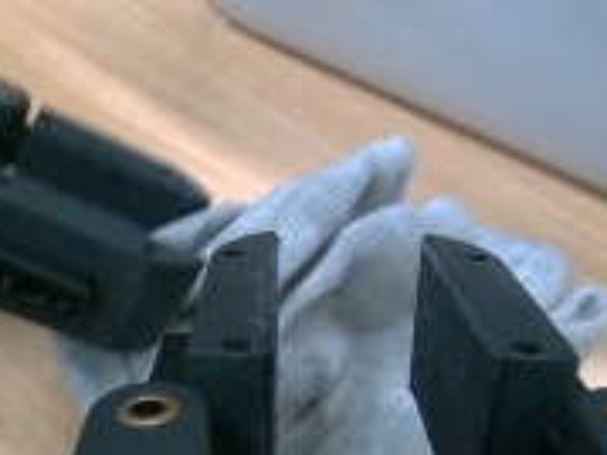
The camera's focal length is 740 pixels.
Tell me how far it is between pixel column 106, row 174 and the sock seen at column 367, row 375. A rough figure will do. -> 0.07 m
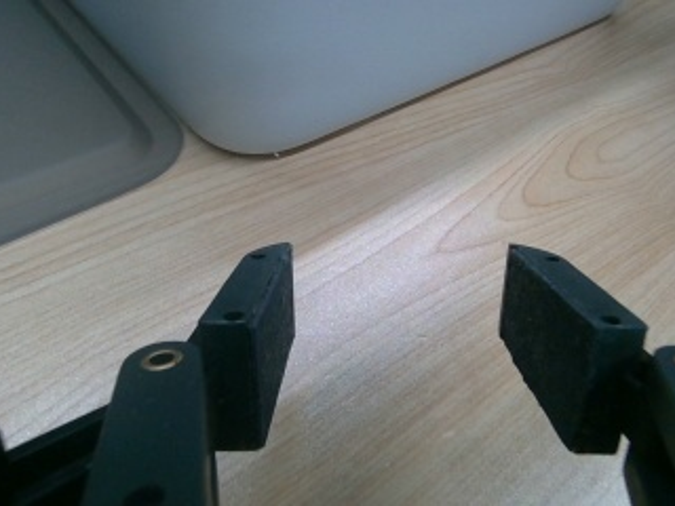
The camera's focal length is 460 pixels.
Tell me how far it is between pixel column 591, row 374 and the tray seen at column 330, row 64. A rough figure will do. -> 0.13 m
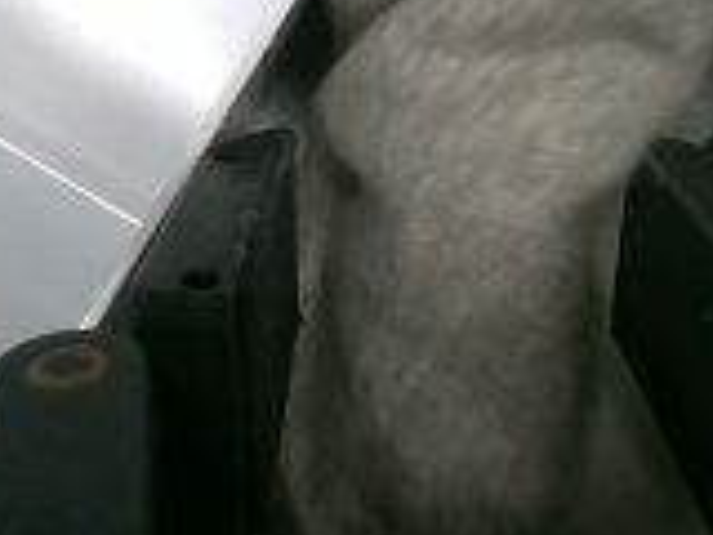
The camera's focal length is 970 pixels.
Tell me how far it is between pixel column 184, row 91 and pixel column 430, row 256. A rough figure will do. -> 0.07 m
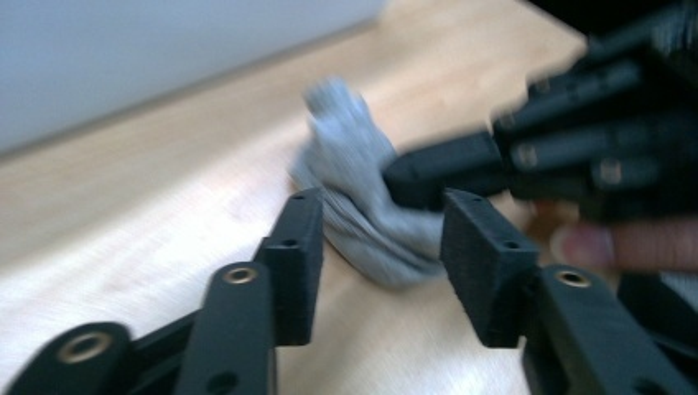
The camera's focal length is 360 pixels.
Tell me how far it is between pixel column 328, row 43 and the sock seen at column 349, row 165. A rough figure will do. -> 0.14 m
